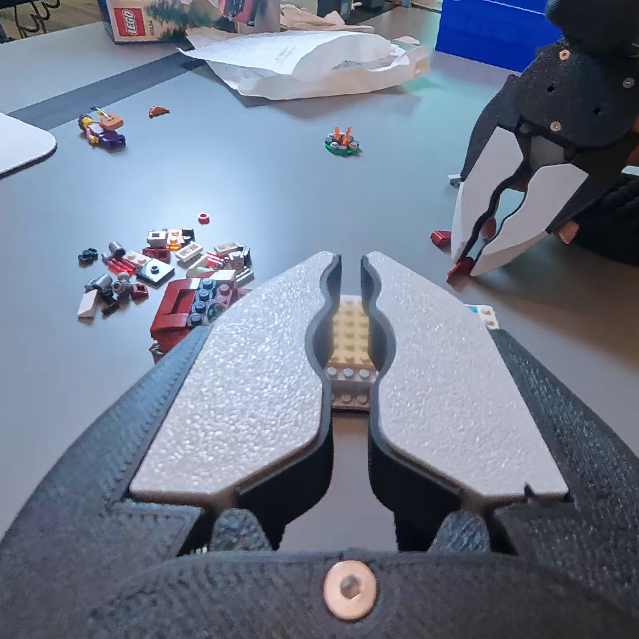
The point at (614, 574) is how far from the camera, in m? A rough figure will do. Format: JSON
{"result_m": 0.05}
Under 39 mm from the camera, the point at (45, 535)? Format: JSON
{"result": false}
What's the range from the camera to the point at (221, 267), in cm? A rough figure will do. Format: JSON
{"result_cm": 28}
